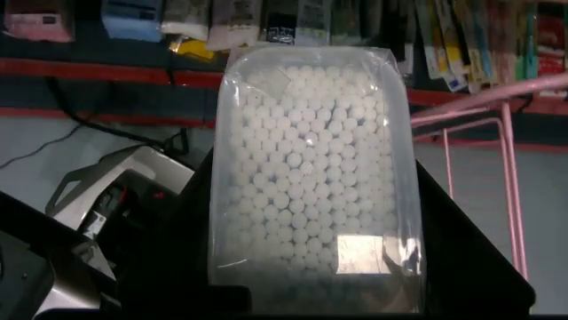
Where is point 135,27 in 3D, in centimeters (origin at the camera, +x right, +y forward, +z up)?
(-31.9, 64.4, 30.1)

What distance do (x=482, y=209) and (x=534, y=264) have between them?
28.5cm

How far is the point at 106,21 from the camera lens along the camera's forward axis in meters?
0.641

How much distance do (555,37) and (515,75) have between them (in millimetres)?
153

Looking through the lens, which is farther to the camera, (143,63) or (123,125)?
(123,125)

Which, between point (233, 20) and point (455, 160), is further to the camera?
point (455, 160)

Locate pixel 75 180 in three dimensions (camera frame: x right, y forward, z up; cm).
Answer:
(-72.0, 103.6, -6.4)

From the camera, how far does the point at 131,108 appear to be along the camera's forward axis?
1076 mm

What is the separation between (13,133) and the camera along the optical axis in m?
1.164

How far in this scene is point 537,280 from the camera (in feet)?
3.804

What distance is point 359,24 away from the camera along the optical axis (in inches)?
25.24

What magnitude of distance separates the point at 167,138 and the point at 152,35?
58.2 centimetres

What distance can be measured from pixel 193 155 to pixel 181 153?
5.0 cm

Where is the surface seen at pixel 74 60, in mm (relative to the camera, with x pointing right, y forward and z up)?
(-483, 687, 241)

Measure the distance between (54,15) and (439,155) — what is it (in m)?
1.319

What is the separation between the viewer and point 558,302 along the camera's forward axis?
3.818 feet

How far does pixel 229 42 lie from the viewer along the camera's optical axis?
632mm

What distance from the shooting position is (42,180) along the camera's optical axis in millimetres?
1167

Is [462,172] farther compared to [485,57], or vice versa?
[462,172]

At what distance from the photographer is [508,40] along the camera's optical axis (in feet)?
2.251

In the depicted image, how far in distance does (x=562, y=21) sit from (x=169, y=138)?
1258 mm
